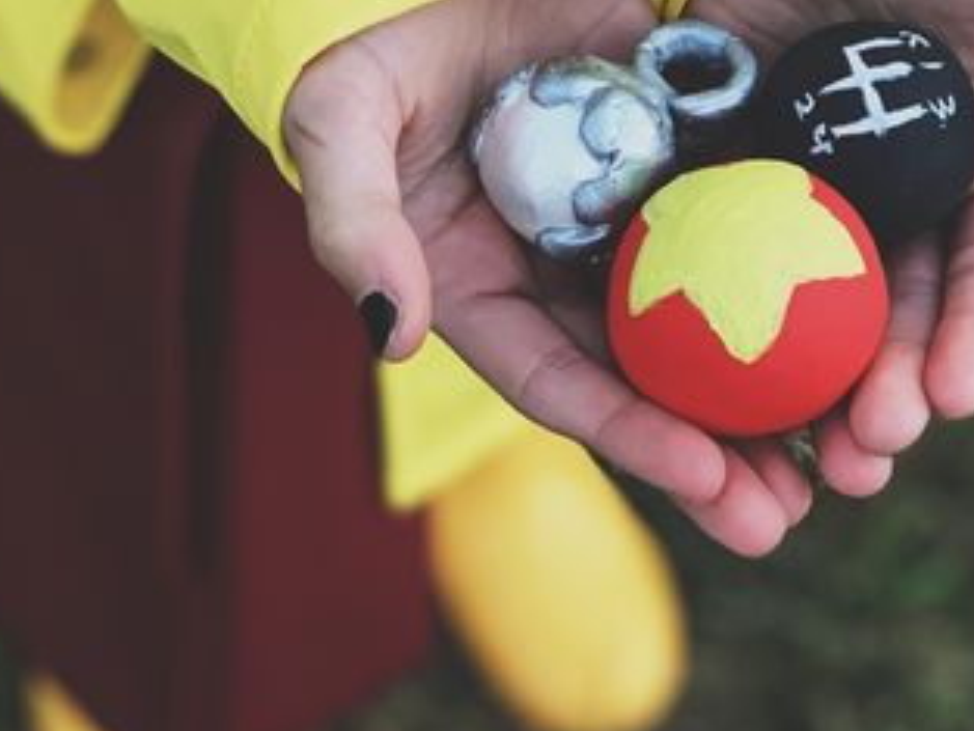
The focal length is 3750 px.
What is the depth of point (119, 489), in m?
1.339
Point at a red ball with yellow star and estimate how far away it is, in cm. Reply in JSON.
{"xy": [745, 297], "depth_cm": 104.0}
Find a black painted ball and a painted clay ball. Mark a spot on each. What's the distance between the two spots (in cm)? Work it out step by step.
Black painted ball: at (875, 122), depth ≈ 105.0 cm
Painted clay ball: at (602, 132), depth ≈ 105.6 cm
Difference across the image ≈ 7.7 cm
Depth difference = 105.6 − 105.0 = 0.6 cm
Straight-line distance = √(difference across the image² + depth difference²) = √(7.7² + 0.6²) = 7.7 cm
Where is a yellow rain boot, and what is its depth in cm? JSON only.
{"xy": [558, 595], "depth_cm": 155.9}
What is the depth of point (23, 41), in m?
1.161
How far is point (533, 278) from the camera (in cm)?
108.5
